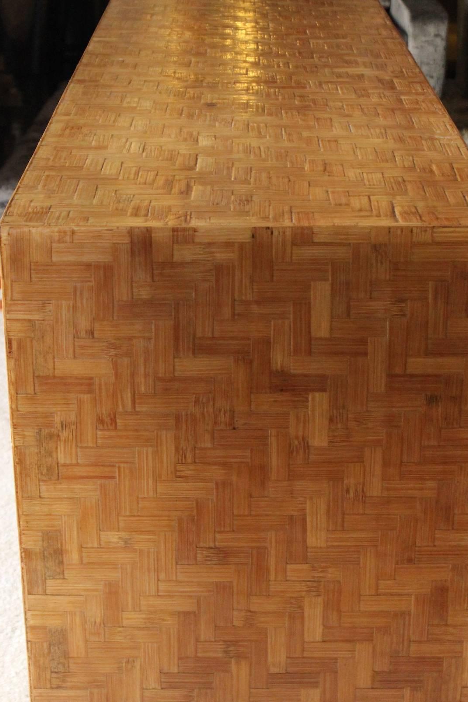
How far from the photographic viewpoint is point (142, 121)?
1.56 meters

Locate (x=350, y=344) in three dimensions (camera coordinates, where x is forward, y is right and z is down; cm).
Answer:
(125, 12, -1)

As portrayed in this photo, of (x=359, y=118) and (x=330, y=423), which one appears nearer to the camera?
(x=330, y=423)

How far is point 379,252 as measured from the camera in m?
1.21

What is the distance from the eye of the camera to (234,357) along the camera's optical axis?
4.11ft

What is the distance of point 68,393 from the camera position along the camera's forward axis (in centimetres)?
126

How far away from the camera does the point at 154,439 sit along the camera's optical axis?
1285mm

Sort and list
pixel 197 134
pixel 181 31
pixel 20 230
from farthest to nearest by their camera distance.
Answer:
pixel 181 31 → pixel 197 134 → pixel 20 230

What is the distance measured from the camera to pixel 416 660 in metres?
1.38

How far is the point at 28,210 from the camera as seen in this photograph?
1.23 m

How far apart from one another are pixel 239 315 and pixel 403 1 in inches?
136

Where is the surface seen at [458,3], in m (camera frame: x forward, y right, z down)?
(5.26, 0.99, -1.53)

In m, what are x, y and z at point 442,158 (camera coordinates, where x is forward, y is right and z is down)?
(1.40, 0.24, -0.23)

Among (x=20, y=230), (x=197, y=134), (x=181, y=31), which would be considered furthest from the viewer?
(x=181, y=31)

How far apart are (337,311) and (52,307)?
30cm

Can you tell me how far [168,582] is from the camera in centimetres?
134

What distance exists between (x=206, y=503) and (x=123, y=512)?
0.09 meters

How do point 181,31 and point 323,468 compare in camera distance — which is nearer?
point 323,468

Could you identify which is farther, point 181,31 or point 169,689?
point 181,31

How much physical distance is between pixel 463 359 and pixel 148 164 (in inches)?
16.9

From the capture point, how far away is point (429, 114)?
1577 mm

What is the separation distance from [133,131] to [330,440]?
501mm

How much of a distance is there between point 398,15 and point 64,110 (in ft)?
10.6
